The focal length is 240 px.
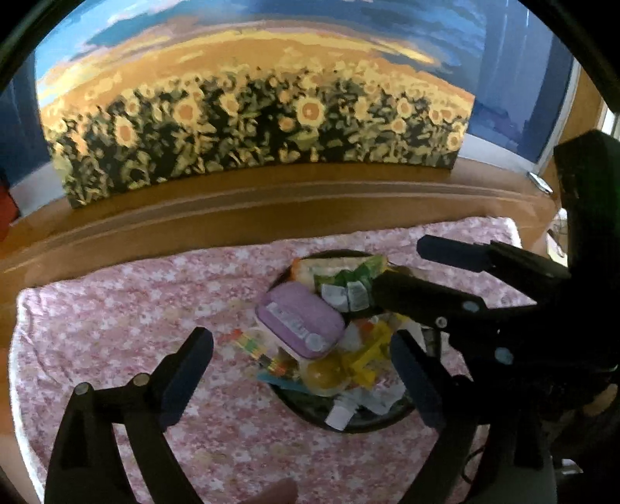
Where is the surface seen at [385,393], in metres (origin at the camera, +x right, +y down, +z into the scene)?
(0.067, 0.101, 0.156)

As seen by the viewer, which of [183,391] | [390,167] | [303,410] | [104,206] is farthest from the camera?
[390,167]

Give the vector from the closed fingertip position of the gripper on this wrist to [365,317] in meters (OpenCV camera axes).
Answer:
(0.051, 0.006, 0.043)

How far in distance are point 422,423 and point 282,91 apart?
320 millimetres

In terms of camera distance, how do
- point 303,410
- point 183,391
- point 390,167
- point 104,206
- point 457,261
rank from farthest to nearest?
1. point 390,167
2. point 104,206
3. point 303,410
4. point 457,261
5. point 183,391

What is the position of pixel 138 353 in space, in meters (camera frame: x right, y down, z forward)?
(-0.152, 0.084, 0.174)

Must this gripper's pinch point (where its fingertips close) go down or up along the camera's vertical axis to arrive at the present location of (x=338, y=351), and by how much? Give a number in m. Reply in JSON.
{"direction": "down", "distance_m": 0.029}

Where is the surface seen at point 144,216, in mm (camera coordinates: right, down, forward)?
(-142, -44, 181)

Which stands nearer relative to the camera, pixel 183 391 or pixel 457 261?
pixel 183 391

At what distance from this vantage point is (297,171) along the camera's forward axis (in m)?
0.222

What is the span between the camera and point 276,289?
173 millimetres

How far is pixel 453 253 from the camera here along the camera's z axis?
0.129m

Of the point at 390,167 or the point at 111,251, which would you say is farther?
the point at 390,167

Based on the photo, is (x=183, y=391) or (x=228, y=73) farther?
(x=228, y=73)

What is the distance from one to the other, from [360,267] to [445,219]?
19.5 centimetres

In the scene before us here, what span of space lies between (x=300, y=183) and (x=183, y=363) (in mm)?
180

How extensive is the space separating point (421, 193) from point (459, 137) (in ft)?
0.376

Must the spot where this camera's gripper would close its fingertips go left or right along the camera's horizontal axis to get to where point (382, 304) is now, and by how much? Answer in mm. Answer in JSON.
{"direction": "right", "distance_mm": 42}

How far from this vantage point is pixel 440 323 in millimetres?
84

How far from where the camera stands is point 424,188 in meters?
0.240

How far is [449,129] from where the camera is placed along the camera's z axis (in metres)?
0.219

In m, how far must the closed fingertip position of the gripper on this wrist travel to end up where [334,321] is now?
0.042

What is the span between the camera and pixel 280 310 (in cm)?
15.7

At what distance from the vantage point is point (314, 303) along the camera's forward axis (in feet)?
0.558

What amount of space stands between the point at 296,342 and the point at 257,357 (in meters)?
0.042

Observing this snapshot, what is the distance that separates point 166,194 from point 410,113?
0.269m

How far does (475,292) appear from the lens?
0.246m
